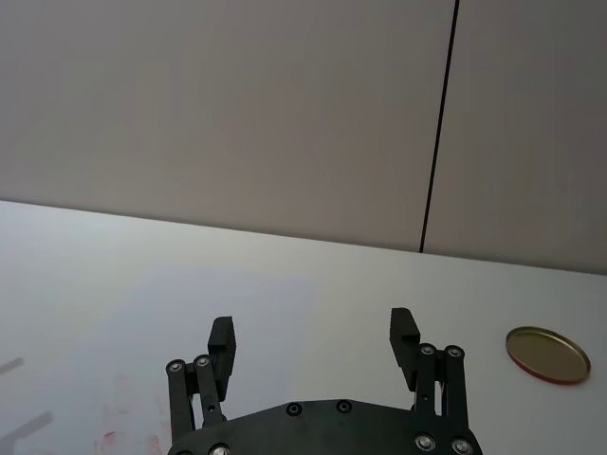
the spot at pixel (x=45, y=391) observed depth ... 12 in.
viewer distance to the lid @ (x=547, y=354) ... 14 in.
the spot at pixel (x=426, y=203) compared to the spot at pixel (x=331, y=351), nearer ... The spot at pixel (x=331, y=351).
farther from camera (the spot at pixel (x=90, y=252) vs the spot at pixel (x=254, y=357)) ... The spot at pixel (x=90, y=252).
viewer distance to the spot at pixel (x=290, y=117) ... 19 in.
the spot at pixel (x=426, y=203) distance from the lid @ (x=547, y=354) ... 9 in.
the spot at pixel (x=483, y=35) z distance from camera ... 15 in.
